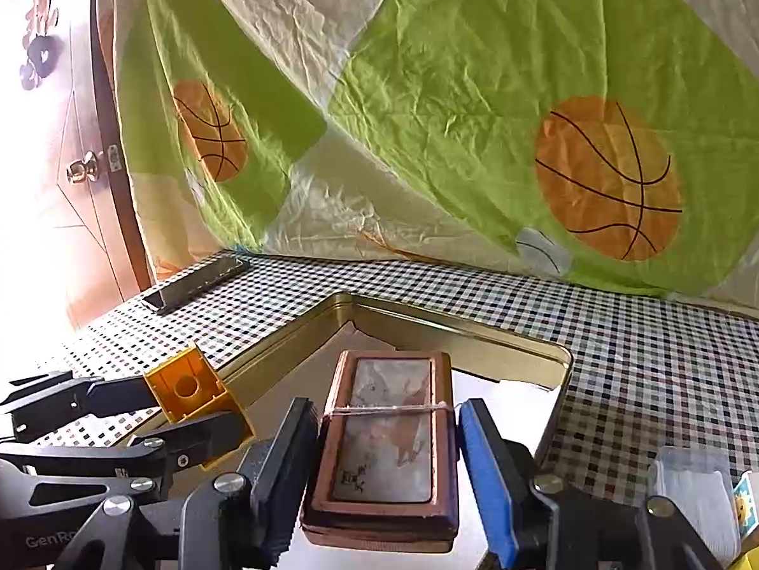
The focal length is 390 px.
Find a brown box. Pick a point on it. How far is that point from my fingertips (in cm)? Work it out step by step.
Where the fingertips would meet: at (389, 414), depth: about 12.9 cm
Brown box: at (383, 487), depth: about 9.8 cm
Ahead = object depth - fingertip depth = 9.8 - 12.9 = -3.1 cm
Right of the fingertips: about -0.2 cm
Down from the fingertips: about 1.2 cm
Straight-line distance = sqrt(ahead^2 + right^2 + down^2) = sqrt((-3.1)^2 + (-0.2)^2 + 1.2^2) = 3.3 cm
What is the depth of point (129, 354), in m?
0.363
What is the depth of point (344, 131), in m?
0.428
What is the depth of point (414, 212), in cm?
44.8
